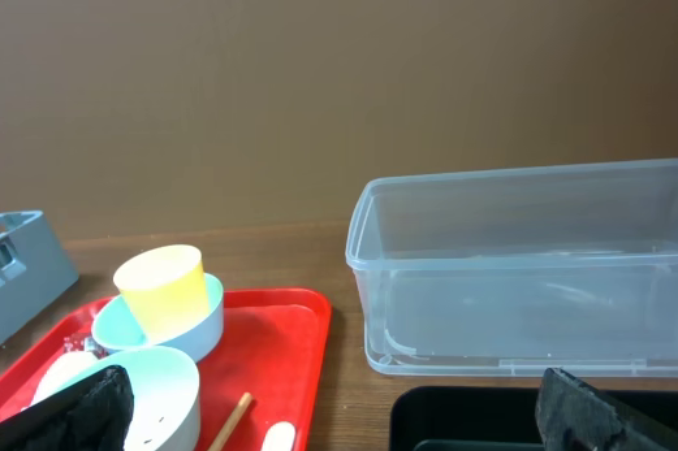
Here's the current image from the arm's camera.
(1) Suppose the black tray @ (461, 426) gets bumped rightward in the photo. Does that move it toward the centre?
Solution: no
(2) To get the cup out of the picture by the longest sideways route, do I slide it right or left?
Solution: right
